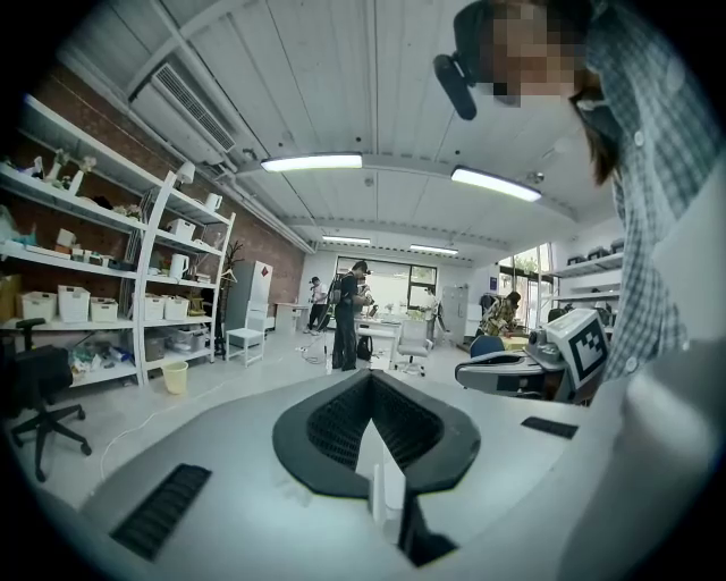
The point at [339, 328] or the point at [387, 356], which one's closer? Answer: point at [339, 328]
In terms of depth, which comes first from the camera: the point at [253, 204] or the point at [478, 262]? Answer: point at [253, 204]
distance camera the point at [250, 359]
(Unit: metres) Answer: 2.15
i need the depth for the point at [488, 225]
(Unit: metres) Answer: 3.00
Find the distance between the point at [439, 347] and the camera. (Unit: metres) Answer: 4.62
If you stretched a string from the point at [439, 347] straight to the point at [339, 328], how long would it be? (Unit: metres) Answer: 3.45
